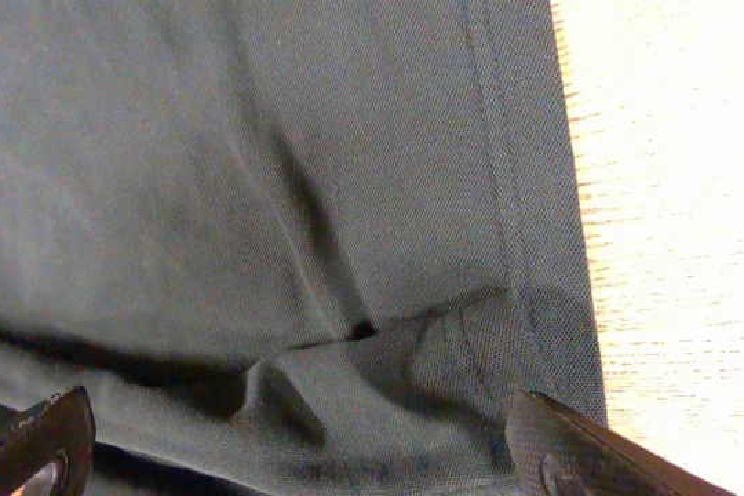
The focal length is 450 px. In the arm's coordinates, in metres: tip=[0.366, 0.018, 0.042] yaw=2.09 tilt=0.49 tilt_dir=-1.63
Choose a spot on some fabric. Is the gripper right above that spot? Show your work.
Fabric: pixel (228, 204)
Where the gripper would land: (374, 336)
Error right in the picture ≈ -0.057 m
Error up in the picture ≈ 0.038 m
Picture right, in the arm's axes = (cos(yaw), sin(yaw)) = (cos(2.09), sin(2.09)) = (-0.496, 0.868)
Picture up, in the arm's axes = (-sin(yaw), cos(yaw)) = (-0.868, -0.496)
Move = error right × picture right + error up × picture up = -0.057 × (-0.496, 0.868) + 0.038 × (-0.868, -0.496) = (-0.005, -0.068) m
New position = tip + move = (0.366, 0.018) + (-0.005, -0.068) = (0.361, -0.050) m
Distance to move = √((-0.005)² + (-0.068)²) = 0.068 m
Lined up (within 0.02 m)? 0.068 ≥ 0.02, so no
